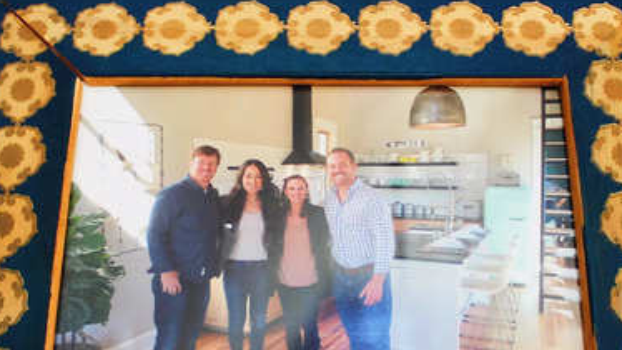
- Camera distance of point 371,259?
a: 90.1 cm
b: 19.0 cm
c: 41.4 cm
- b
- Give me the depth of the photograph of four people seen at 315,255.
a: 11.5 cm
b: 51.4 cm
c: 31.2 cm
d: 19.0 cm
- d
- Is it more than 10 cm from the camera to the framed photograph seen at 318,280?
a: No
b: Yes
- b
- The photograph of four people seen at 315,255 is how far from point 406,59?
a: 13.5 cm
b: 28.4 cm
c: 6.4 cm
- c
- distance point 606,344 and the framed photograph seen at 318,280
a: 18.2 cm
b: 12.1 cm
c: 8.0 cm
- c
